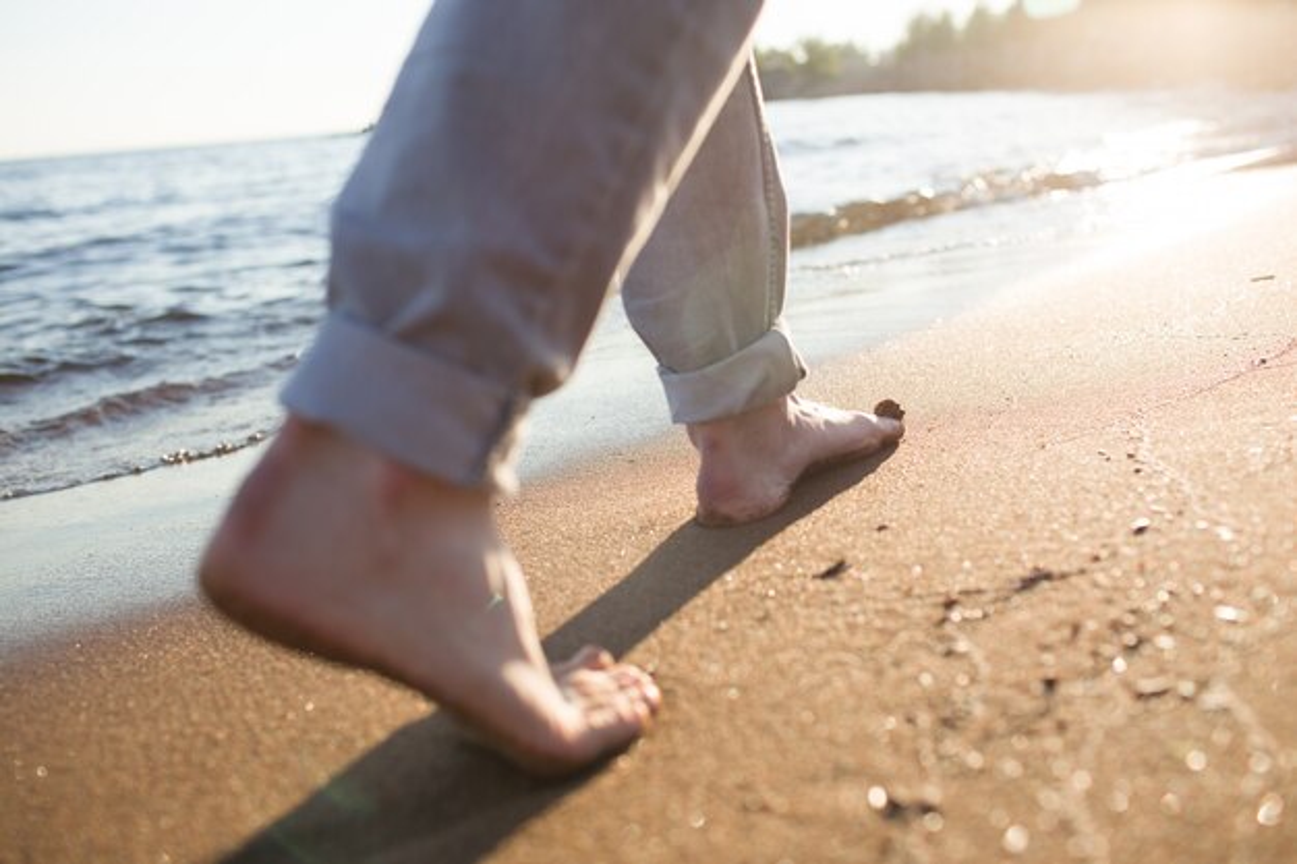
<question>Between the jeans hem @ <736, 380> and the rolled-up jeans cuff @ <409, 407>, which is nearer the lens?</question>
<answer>rolled-up jeans cuff</answer>
